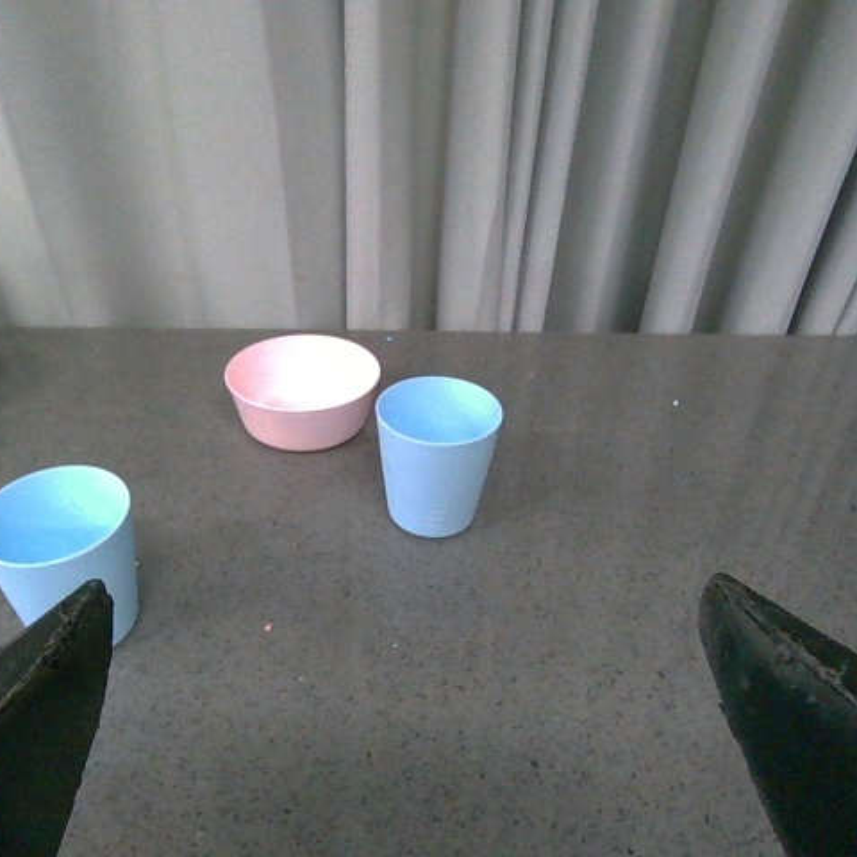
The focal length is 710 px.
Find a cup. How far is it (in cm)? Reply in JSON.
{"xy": [438, 424], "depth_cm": 47.5}
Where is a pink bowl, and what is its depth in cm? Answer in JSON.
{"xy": [302, 388], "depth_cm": 60.5}
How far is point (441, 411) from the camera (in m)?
0.472
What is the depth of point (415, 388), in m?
0.464
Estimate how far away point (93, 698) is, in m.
0.092
